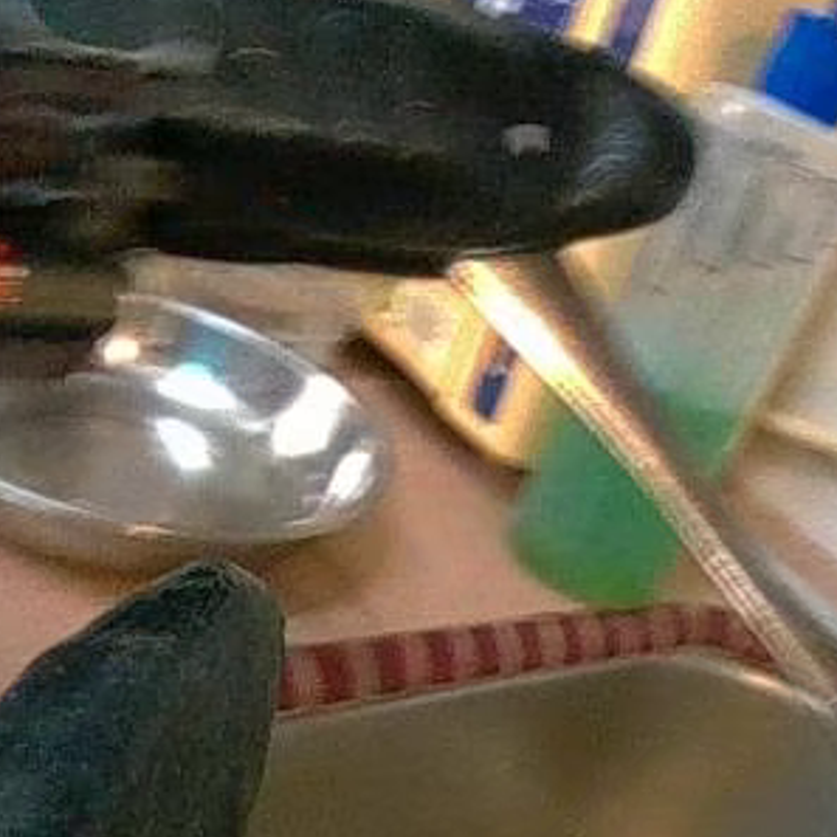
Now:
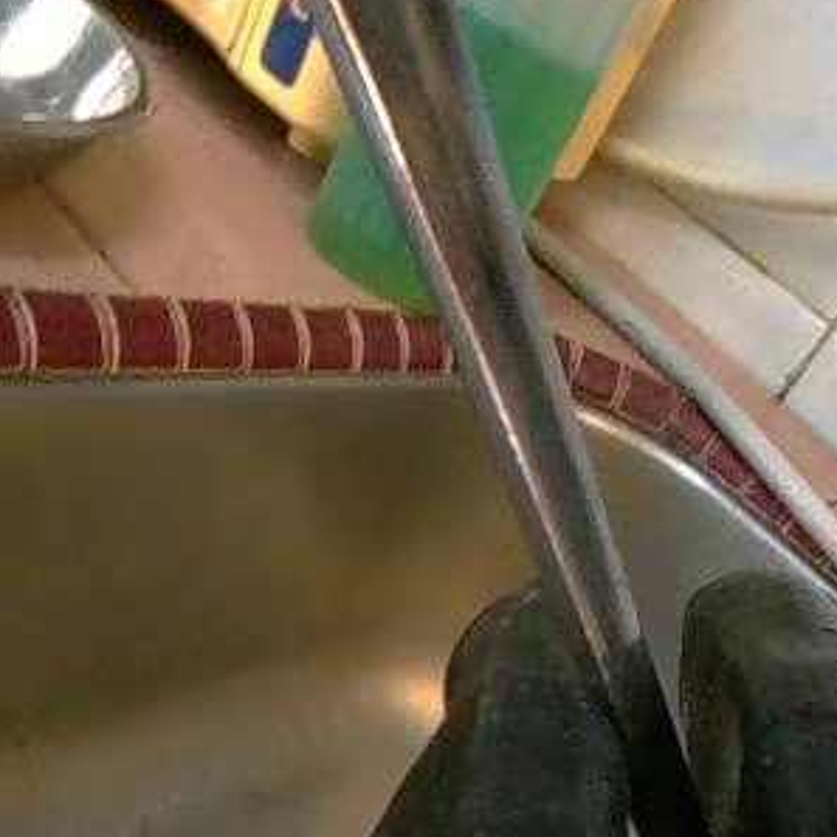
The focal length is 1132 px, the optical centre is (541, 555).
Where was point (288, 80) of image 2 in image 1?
[489, 417]
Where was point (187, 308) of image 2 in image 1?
[419, 638]
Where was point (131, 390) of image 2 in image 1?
[376, 709]
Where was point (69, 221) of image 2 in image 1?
[328, 574]
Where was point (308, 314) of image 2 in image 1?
[514, 625]
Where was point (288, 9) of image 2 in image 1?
[494, 365]
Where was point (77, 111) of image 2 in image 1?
[339, 486]
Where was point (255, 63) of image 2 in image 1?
[462, 404]
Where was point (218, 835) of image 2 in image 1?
out of view
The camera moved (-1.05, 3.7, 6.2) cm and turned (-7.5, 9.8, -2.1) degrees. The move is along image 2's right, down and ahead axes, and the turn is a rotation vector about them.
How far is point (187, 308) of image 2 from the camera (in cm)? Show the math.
Match in image 1: (419, 638)
Lens distortion: small
With the camera's turn undone = (419, 638) rotated by (7.5, -9.8, 2.1) degrees = (217, 481)
Disparity in y = 481 − 308 = 173 px
Pixels from centre = 481 − 555 = -74 px
Depth = (focal length × move down − pixels from centre × move ahead) / disparity = (1132 × 3.7 − (-74) × 6.2) / 173 = (4188.4 − (-458.8)) / 173 = 4647.2 / 173 = 26.9 cm
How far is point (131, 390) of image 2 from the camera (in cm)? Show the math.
Match in image 1: (376, 709)
Lens distortion: small
With the camera's turn undone = (376, 709) rotated by (7.5, -9.8, 2.1) degrees = (170, 553)
Disparity in y = 553 − 390 = 163 px
Pixels from centre = 553 − 555 = -2 px
Depth = (focal length × move down − pixels from centre × move ahead) / disparity = (1132 × 3.7 − (-2) × 6.2) / 163 = (4188.4 − (-12.4)) / 163 = 4200.8 / 163 = 25.8 cm
